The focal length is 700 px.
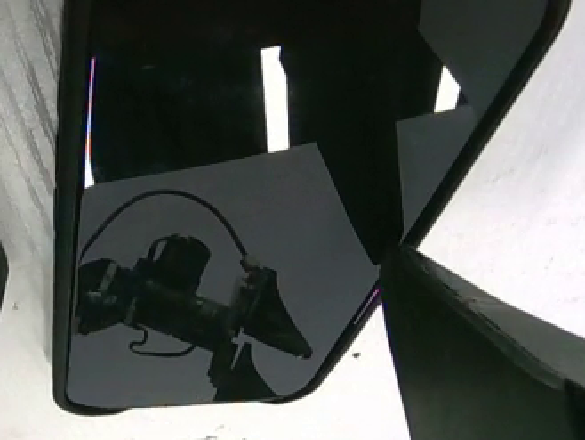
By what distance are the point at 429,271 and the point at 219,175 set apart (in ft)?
0.134

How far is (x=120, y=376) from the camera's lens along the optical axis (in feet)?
0.593

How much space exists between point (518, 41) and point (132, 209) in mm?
72

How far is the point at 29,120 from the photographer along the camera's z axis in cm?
11.7

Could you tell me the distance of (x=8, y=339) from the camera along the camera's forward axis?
6.89 inches

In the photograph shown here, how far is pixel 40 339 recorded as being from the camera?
0.585ft

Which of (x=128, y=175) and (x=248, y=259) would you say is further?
(x=248, y=259)

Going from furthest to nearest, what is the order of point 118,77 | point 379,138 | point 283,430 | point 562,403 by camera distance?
point 283,430, point 379,138, point 118,77, point 562,403

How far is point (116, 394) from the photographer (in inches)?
7.42

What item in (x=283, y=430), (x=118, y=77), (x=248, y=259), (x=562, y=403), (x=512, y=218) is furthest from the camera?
(x=283, y=430)

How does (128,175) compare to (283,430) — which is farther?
(283,430)

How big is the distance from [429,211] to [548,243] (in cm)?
5.8

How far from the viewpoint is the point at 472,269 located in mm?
194

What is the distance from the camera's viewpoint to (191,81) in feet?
0.348

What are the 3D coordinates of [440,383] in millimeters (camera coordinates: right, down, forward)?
(23, 26, 116)

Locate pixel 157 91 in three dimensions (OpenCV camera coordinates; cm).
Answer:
(-2.1, -2.0, 10.6)

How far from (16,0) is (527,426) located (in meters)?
0.088

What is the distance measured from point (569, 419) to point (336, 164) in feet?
0.216

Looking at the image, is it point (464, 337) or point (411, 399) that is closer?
point (464, 337)

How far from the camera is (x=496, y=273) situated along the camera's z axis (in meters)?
0.199

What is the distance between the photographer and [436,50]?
0.112 meters

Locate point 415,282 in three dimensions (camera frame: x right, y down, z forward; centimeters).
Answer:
(2.2, 1.1, 13.1)

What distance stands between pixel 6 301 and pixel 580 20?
13.5 cm
